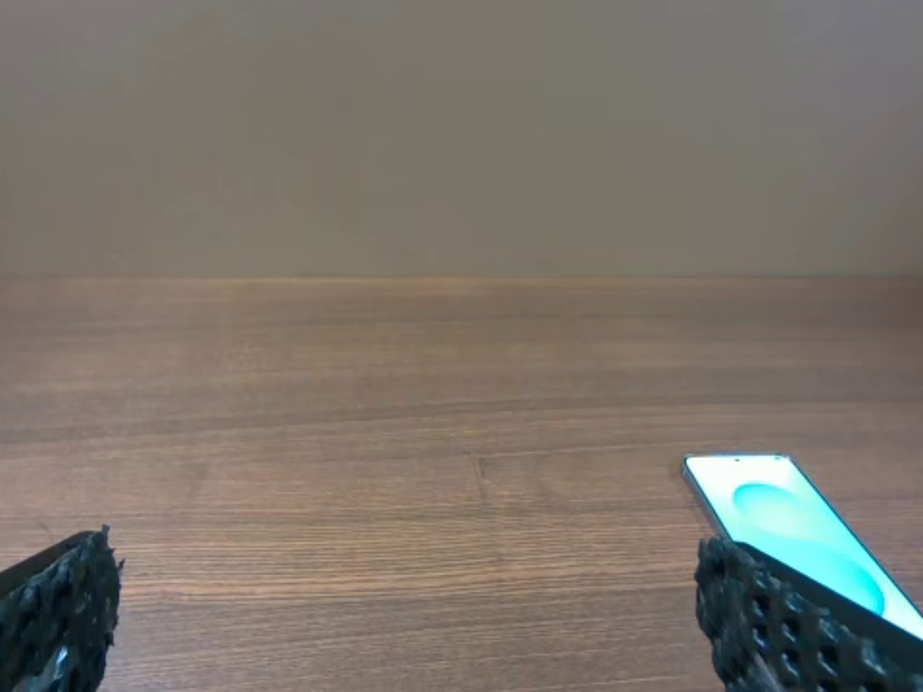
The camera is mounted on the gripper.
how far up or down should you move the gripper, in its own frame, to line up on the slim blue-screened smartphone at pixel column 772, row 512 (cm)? 16.2 centimetres down
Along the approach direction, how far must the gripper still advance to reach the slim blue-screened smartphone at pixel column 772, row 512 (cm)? 20.0 centimetres
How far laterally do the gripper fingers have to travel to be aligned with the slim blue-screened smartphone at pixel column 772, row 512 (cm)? 19.7 centimetres right
